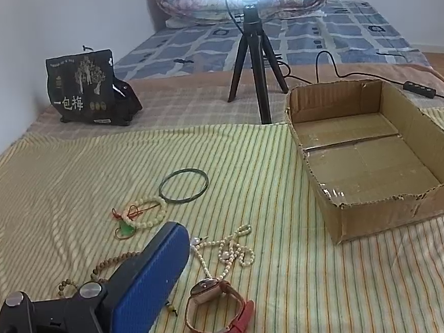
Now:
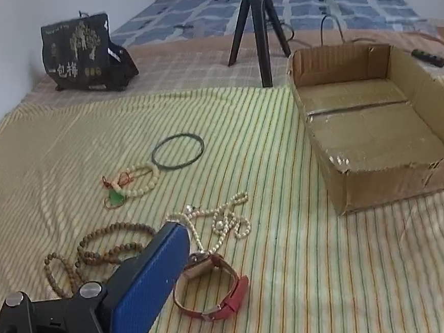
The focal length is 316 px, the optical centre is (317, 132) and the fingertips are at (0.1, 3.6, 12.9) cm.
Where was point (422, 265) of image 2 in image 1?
[413, 287]
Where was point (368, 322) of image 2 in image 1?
out of view
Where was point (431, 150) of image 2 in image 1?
[421, 181]
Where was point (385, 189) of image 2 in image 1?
[378, 219]
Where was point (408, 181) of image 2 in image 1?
[398, 212]
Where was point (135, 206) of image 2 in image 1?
[145, 237]
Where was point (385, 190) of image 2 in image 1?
[378, 220]
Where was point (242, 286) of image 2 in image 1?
[248, 310]
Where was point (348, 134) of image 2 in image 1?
[342, 168]
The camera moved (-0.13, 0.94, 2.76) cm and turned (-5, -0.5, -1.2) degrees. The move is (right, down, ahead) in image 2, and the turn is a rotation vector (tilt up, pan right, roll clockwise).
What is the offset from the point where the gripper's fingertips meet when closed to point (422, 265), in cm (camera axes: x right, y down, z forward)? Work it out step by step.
Match in image 1: (413, 287)
Lens distortion: too large to triangulate
Estimated depth: about 24.7 cm
Right of the camera: about 9.2 cm
Down from the camera: about 11.5 cm
Offset = (right, down, depth) - fingertips = (9.2, 11.5, 24.7) - (0.1, 3.6, 12.9) = (9.1, 7.9, 11.8) cm
If I closed now, would that point be between the fingertips? no
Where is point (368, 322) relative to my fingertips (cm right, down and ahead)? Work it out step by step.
Match in image 1: out of view, so can't triangulate
Estimated depth: about 21.3 cm
Right of the camera: about 4.0 cm
Down from the camera: about 14.8 cm
Offset = (right, down, depth) - fingertips = (4.0, 14.8, 21.3) - (0.1, 3.6, 12.9) = (3.9, 11.2, 8.4) cm
If I closed now, would that point be between the fingertips? no
